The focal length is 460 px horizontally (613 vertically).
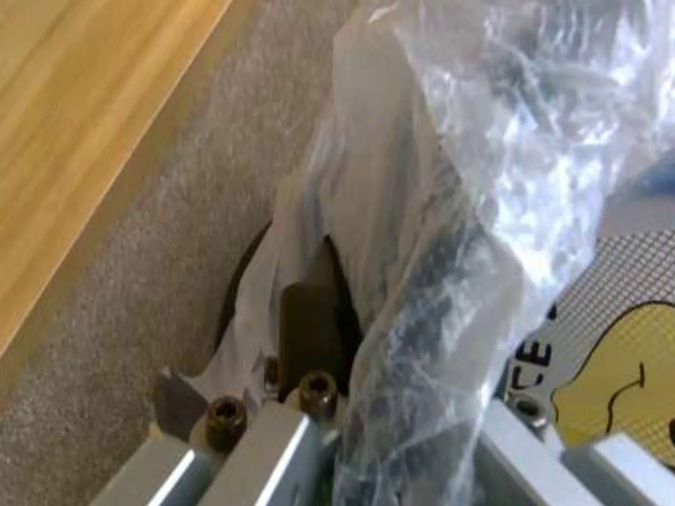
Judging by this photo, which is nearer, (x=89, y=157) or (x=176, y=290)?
(x=89, y=157)

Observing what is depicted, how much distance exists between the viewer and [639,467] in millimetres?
85

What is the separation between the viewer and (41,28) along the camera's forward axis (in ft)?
0.761

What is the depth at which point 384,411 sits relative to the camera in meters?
0.094

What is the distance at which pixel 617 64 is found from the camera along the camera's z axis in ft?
0.335

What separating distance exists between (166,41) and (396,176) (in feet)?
0.656

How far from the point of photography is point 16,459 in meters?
0.279

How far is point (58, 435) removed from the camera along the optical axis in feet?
0.956

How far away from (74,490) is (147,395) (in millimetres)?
66

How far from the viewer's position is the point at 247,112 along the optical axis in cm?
37.4

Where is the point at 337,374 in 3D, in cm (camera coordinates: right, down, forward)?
(0.0, 2.3, 11.4)

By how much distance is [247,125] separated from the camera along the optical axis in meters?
0.372

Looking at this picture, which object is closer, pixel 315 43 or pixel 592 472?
pixel 592 472

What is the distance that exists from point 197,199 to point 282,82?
106 mm

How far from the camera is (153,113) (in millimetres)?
254

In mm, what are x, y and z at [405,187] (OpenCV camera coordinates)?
(16, -12, 112)

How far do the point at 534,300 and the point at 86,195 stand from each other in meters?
0.223

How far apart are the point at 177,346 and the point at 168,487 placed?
0.875 ft

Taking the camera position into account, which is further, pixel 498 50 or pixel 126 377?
pixel 126 377

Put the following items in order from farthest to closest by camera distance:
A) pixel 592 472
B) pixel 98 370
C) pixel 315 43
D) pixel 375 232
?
1. pixel 315 43
2. pixel 98 370
3. pixel 375 232
4. pixel 592 472

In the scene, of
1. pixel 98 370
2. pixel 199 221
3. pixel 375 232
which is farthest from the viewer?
pixel 199 221

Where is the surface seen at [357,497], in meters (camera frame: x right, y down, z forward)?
(0.004, 0.037, 0.092)

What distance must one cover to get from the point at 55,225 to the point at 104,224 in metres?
0.055
